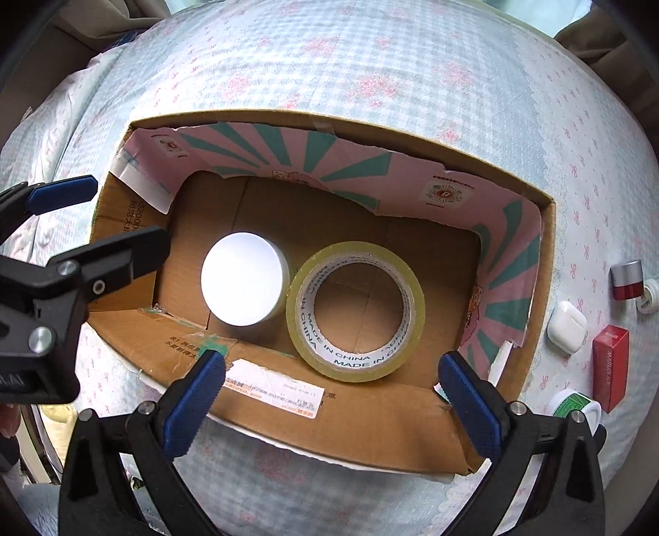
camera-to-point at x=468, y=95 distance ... 0.187 meters.
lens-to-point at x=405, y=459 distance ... 0.110 meters.
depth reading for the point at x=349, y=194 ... 0.185 meters.
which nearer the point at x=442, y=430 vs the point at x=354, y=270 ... The point at x=442, y=430.
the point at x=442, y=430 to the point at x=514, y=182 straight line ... 0.157 meters.
